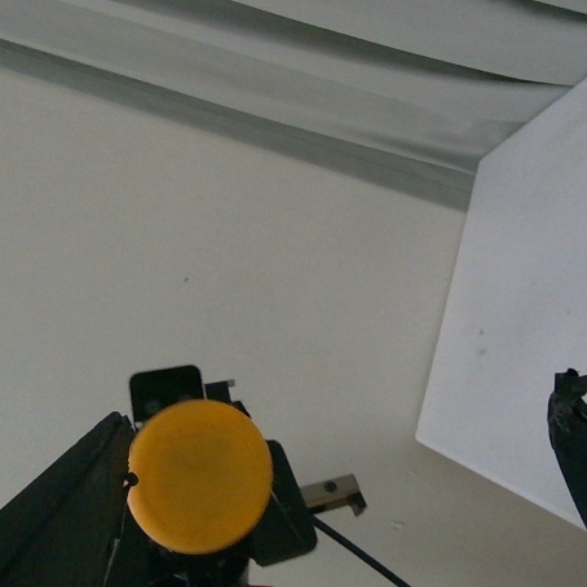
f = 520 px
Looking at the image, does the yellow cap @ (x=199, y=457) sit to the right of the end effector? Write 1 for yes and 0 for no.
0

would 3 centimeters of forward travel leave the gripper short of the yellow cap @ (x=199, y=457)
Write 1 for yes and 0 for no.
0

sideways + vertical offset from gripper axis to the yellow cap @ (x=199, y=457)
2.7 centimeters left, then 2.8 centimeters down

